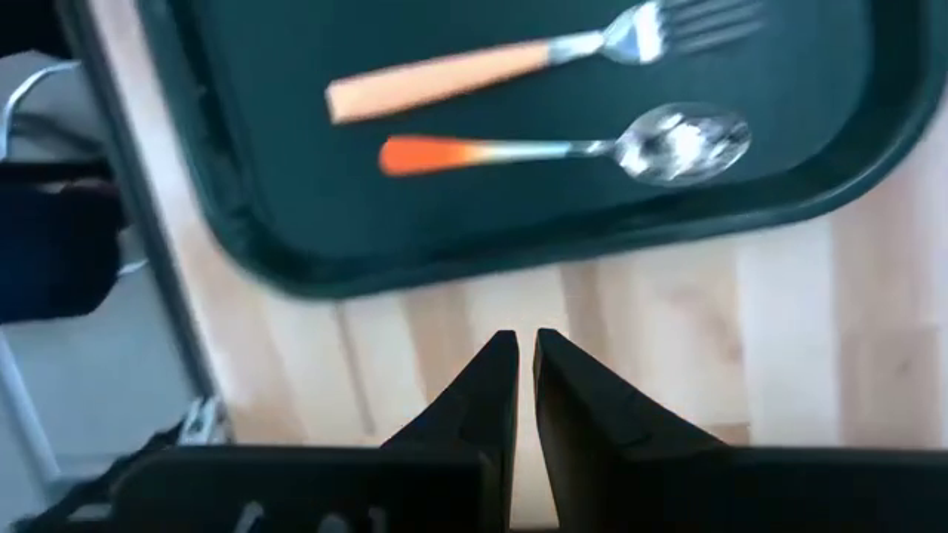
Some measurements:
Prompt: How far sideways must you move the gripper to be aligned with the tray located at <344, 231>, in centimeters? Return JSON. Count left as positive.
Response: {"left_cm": 8.8}

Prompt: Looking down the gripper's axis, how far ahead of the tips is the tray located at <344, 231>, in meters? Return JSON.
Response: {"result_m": 0.169}

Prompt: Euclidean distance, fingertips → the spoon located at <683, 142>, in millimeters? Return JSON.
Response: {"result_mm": 163}

